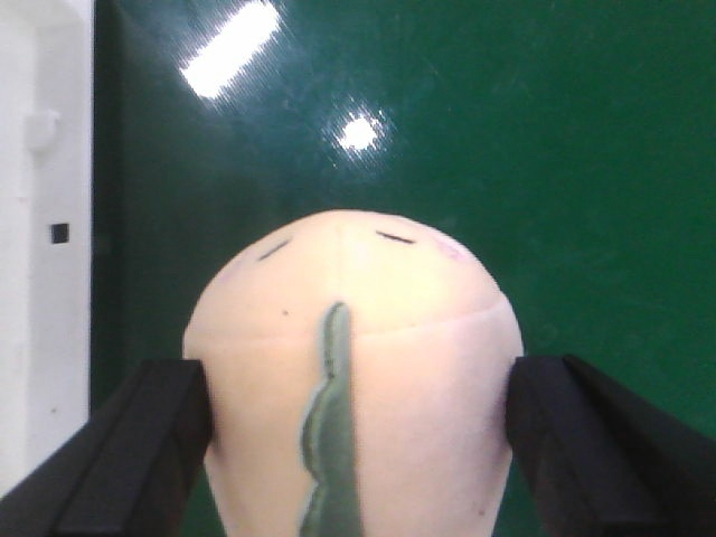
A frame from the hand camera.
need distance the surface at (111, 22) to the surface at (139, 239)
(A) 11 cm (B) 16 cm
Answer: (A) 11 cm
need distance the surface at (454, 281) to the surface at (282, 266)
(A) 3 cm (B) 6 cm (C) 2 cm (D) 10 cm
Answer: (A) 3 cm
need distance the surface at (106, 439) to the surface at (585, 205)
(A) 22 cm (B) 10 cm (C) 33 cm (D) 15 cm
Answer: (A) 22 cm
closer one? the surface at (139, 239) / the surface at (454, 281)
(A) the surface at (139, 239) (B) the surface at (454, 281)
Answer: (B) the surface at (454, 281)
